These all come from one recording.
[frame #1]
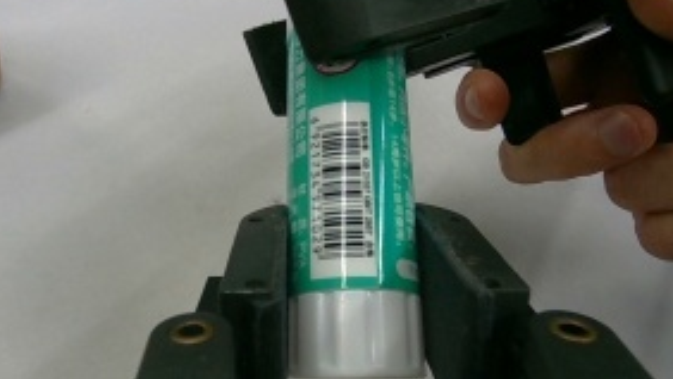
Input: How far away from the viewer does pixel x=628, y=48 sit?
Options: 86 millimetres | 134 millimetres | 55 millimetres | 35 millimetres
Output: 134 millimetres
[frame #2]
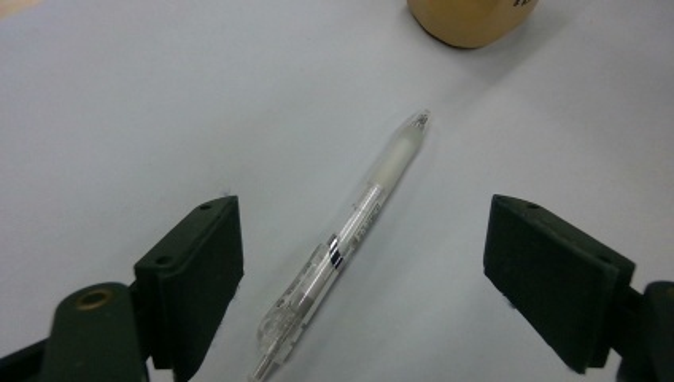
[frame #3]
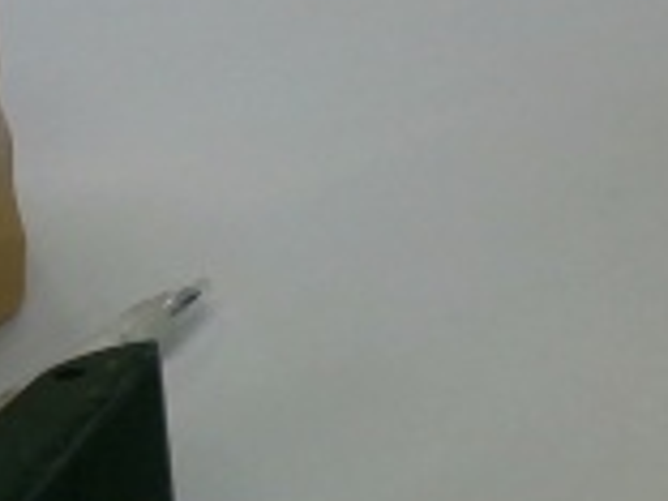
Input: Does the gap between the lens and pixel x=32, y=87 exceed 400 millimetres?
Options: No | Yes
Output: No
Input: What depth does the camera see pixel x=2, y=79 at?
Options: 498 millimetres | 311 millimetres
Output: 311 millimetres
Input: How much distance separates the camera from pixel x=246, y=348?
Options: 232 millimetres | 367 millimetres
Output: 232 millimetres
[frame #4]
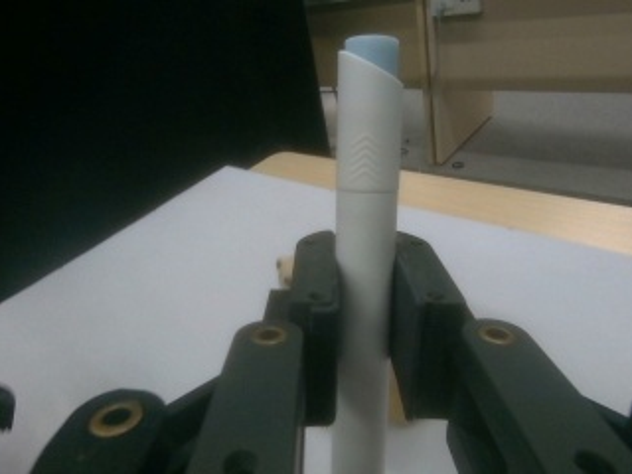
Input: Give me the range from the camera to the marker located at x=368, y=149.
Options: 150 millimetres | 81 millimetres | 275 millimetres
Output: 81 millimetres
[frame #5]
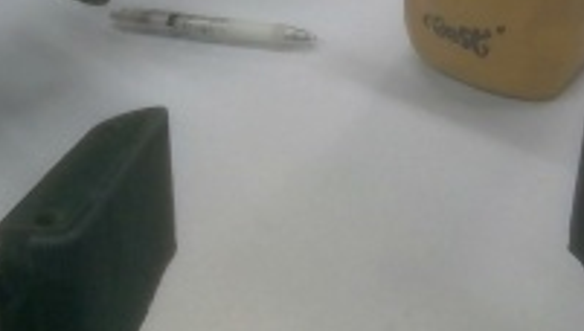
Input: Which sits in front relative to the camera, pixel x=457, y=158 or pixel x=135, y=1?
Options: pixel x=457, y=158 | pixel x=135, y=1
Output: pixel x=457, y=158
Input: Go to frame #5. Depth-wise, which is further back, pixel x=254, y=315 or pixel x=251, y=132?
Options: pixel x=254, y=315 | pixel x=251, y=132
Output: pixel x=251, y=132
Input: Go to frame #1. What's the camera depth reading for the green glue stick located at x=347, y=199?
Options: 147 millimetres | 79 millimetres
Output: 79 millimetres
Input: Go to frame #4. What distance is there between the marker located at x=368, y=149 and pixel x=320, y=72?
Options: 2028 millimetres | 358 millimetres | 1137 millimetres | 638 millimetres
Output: 2028 millimetres
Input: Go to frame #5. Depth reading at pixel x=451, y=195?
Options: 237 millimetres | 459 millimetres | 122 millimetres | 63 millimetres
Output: 237 millimetres
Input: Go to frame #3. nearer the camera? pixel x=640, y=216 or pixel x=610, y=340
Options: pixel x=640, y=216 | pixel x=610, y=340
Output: pixel x=610, y=340
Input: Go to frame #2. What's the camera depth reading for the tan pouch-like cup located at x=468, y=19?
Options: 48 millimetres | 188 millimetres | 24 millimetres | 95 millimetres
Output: 188 millimetres
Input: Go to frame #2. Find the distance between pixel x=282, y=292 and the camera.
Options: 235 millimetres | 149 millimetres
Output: 149 millimetres
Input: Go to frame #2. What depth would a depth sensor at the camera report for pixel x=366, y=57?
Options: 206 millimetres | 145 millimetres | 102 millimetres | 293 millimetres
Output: 206 millimetres
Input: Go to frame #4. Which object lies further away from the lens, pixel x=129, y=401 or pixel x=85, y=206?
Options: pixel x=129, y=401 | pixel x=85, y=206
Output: pixel x=85, y=206
